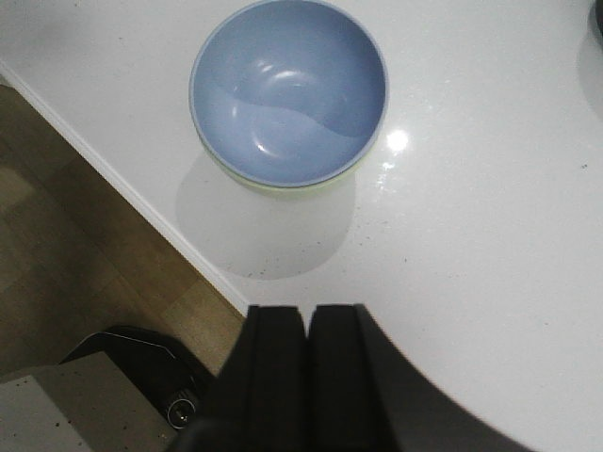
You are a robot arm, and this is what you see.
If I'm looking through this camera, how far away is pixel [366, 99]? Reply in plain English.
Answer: The distance between the lens and pixel [366, 99] is 34.0 cm.
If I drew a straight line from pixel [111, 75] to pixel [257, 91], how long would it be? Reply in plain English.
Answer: The 3D distance between pixel [111, 75] and pixel [257, 91] comes to 14.1 cm.
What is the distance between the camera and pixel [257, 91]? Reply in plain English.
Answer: From the viewpoint of this photo, pixel [257, 91] is 36.6 cm away.
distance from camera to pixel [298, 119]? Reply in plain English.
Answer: Pixel [298, 119] has a depth from the camera of 36.8 cm.
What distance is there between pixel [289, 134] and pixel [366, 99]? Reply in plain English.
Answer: Pixel [366, 99] lies at a distance from pixel [289, 134] of about 6.6 cm.
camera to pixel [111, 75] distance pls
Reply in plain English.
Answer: The camera is separated from pixel [111, 75] by 41.0 cm.
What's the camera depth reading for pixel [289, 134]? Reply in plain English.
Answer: The camera depth at pixel [289, 134] is 36.5 cm.
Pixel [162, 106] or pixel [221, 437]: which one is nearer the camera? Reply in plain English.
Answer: Of pixel [162, 106] and pixel [221, 437], the one in front from the camera's view is pixel [221, 437].
